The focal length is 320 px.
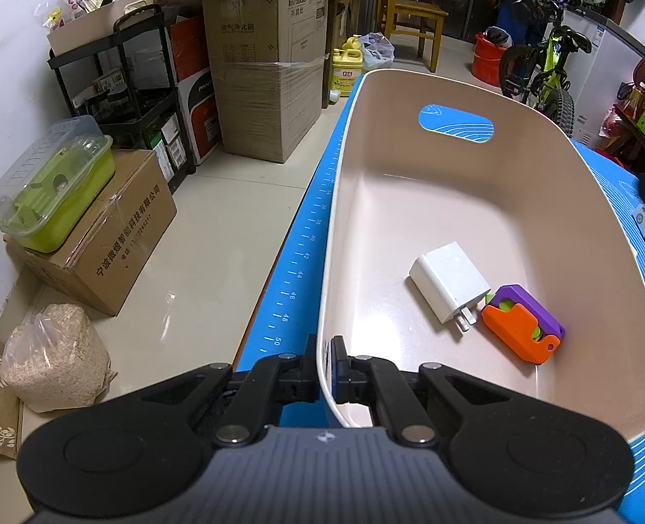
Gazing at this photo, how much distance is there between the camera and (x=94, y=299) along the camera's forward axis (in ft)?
2.097

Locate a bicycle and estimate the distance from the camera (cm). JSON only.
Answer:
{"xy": [551, 75], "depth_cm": 71.7}

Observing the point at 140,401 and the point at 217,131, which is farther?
the point at 217,131

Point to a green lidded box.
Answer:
(56,189)

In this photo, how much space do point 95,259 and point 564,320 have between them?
834 mm

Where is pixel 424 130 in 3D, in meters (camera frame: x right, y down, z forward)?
(0.105, -0.138, 0.295)

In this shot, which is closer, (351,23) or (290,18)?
(290,18)

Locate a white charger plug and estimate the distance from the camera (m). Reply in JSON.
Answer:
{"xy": [449, 282], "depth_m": 0.220}

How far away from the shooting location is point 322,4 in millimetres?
815

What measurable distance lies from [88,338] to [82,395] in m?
0.136

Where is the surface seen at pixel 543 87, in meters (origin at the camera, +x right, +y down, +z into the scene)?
(0.704, -0.565, 0.708)

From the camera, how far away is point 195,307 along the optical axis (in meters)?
0.737

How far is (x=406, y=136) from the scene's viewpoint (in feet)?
0.990

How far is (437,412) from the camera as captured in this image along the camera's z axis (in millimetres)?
73

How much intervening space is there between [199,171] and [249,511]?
114.5 cm

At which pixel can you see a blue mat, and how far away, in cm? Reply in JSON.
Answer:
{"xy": [297, 261], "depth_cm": 25.9}

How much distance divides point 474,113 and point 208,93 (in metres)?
0.933

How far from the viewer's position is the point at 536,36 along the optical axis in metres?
1.373

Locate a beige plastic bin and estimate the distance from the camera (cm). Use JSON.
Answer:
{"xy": [538, 168], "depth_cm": 25.5}

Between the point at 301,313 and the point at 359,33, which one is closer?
the point at 301,313

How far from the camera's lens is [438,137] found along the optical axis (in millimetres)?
298

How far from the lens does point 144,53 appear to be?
0.675 meters
